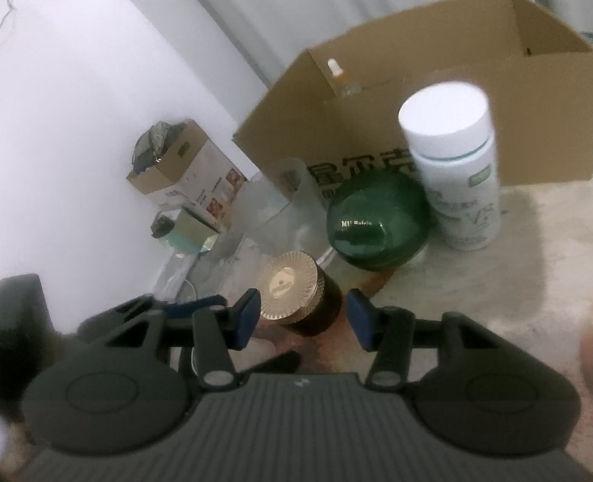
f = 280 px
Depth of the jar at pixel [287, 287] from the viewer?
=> Approx. 20.6 cm.
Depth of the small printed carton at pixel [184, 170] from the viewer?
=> Approx. 119.7 cm.
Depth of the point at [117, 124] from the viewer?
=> Approx. 123.6 cm.
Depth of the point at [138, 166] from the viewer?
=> Approx. 125.4 cm.
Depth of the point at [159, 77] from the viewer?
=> Approx. 99.7 cm.
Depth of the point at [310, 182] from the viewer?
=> Approx. 21.5 cm.
